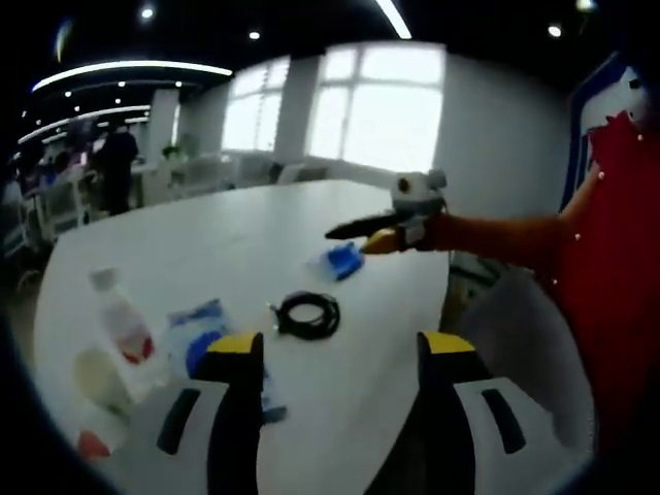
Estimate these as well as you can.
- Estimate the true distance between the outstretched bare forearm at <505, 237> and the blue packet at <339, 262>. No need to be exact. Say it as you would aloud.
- thirty-eight centimetres
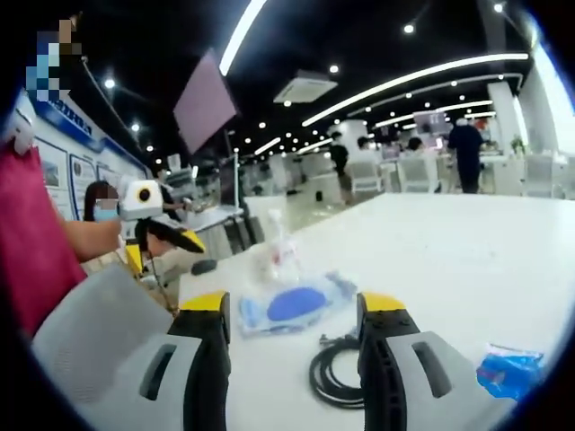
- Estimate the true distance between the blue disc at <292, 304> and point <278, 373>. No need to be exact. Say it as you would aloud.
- fifteen centimetres
